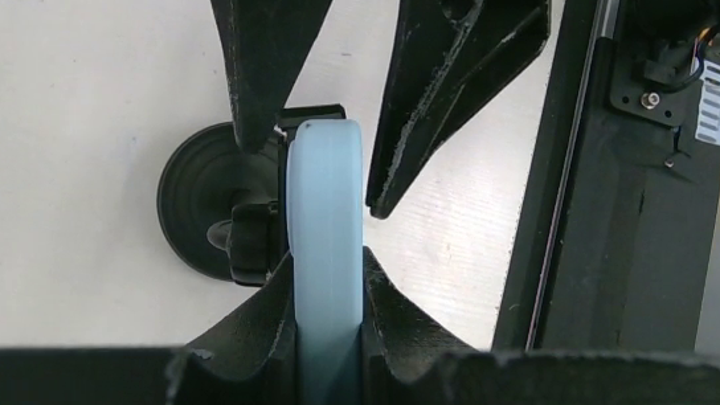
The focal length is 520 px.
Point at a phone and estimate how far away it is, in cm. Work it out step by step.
Pixel: (324, 216)
Opposite edges: (292, 304), (361, 304)
Size in the image = 361 - 292 = 69 px
Physical size ≈ 1.2 cm
Depth = focal length × physical size / size in the image = 520 × 1.2 / 69 = 9.0 cm
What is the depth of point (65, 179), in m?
0.367
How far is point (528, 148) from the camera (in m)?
0.421
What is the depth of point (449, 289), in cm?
39.9
